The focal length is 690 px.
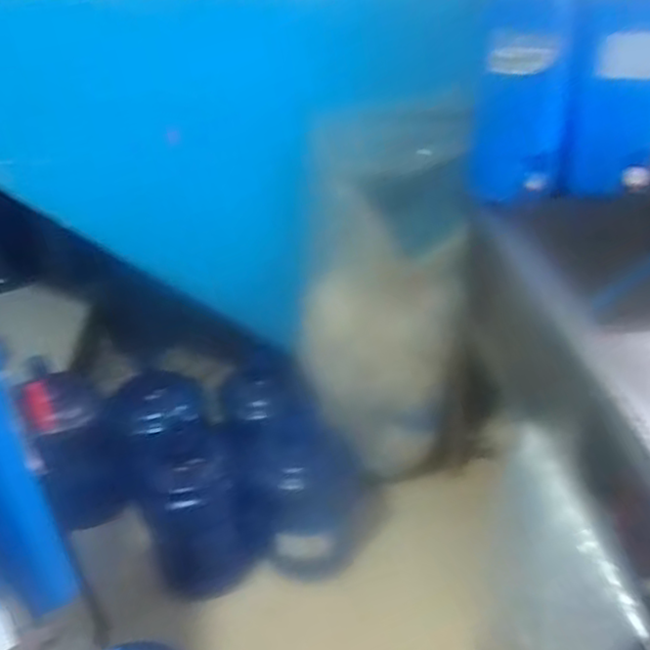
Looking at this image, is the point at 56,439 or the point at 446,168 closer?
the point at 446,168

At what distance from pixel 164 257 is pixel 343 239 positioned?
1.628 ft

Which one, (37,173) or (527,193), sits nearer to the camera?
(527,193)

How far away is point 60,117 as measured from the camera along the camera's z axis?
5.788 ft

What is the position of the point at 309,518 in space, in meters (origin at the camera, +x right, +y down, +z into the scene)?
(-0.038, 0.499, 1.719)

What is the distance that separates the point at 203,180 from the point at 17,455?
1007 millimetres

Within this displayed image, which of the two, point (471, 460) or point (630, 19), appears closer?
point (630, 19)

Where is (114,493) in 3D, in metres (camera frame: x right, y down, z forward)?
(-0.560, 0.458, 1.839)

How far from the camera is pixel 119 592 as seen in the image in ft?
6.028

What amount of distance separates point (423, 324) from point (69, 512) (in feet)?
3.444

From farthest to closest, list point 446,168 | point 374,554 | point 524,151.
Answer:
1. point 374,554
2. point 446,168
3. point 524,151

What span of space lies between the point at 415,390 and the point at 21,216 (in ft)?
4.863

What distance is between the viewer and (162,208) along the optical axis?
1895mm

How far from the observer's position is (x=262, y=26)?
169.6 cm

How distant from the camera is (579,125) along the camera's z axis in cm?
140.3

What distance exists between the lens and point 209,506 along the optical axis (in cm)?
158.6

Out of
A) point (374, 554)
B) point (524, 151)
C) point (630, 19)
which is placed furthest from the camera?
point (374, 554)

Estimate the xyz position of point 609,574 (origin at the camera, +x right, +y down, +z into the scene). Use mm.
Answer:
(439, 385, 1003)

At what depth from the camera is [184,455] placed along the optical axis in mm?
1558

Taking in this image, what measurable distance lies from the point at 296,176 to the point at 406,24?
1.460 ft

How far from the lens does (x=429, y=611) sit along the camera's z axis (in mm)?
1759

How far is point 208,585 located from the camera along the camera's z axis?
1.548 meters

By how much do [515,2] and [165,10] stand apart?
2.664 ft
